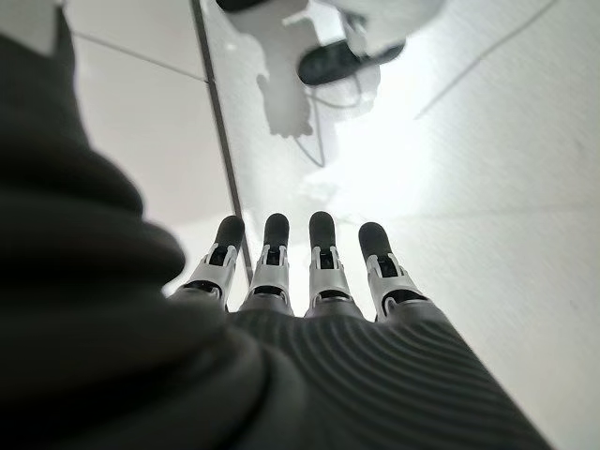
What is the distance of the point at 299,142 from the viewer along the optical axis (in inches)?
22.69

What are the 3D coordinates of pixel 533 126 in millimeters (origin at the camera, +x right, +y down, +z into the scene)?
(450, -175, 484)

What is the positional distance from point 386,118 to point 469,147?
0.159 m

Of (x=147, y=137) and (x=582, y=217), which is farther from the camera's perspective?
(x=582, y=217)

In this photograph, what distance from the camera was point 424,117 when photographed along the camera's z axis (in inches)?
20.34

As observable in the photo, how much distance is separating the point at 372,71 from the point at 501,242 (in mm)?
415

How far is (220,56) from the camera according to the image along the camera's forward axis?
55.3 centimetres

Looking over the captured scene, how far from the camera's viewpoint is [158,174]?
0.328 m

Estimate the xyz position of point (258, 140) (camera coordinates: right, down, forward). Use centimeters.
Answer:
(-3.7, -18.2, 59.0)

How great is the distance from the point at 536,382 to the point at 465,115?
61.4 centimetres

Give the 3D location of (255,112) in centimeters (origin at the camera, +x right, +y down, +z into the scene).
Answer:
(-4.2, -23.3, 57.5)

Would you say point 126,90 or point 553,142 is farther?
point 553,142

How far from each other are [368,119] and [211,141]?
302 mm

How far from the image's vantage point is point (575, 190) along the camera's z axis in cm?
49.5

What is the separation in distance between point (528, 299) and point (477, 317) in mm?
100

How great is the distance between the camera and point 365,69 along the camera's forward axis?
0.514 m

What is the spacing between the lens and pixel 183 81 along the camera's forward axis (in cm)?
39.3

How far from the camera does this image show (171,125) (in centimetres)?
35.9

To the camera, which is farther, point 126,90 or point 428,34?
point 428,34

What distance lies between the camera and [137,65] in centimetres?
30.8

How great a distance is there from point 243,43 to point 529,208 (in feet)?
2.054
